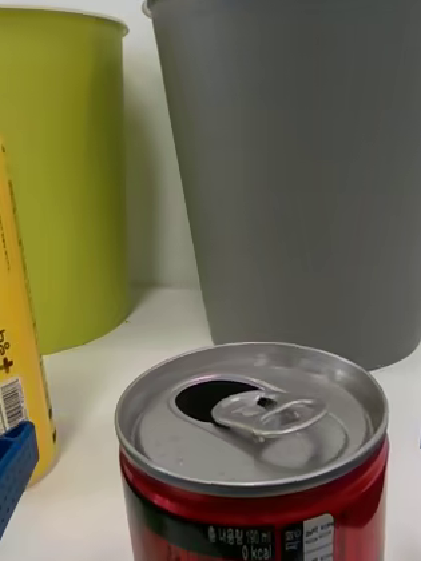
I'm trying to tell which is farther from the camera, the gray bin near (312, 139) or the red can near (251, 526). gray bin
Report the depth value at pixel (330, 470). Report lengths in centimeters. 8.1
For pixel (309, 221) and pixel (354, 493), whose distance to the camera is larger? pixel (309, 221)
